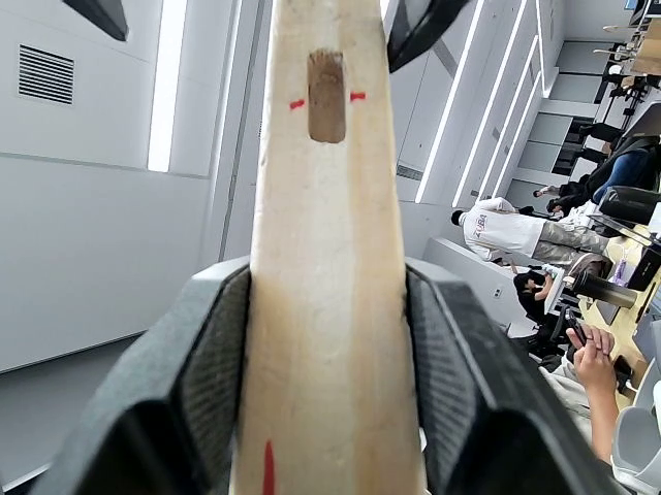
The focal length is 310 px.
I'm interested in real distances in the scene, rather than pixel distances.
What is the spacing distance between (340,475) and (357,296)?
0.040 metres

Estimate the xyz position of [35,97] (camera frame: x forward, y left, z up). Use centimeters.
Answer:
(127.8, 121.7, 65.9)

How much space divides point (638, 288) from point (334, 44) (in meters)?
1.336

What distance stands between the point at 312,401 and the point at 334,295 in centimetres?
2.5

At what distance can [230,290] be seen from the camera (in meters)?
0.069

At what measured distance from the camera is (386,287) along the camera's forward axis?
0.074 m

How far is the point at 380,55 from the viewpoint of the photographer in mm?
97

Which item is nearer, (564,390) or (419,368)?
(419,368)

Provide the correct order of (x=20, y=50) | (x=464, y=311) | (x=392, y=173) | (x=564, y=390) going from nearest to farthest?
(x=464, y=311) → (x=392, y=173) → (x=564, y=390) → (x=20, y=50)

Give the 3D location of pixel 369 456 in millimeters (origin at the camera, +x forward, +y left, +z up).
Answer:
(70, -9, -45)

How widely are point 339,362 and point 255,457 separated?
0.028m

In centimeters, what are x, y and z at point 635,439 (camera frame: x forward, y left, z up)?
(48.0, -47.9, -28.7)

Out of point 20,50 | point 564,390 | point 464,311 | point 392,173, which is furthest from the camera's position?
point 20,50

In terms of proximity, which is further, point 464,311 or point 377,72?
point 377,72

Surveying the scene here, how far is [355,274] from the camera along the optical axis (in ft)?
0.240

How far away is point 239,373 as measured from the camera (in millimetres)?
74

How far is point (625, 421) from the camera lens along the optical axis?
1.714 feet

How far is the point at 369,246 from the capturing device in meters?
0.075

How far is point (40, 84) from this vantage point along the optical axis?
1.274 meters

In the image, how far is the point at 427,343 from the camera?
0.068 metres

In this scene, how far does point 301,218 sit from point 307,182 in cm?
1.0

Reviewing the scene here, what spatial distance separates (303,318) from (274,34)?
8.8 cm

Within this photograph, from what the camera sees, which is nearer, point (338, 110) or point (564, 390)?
point (338, 110)
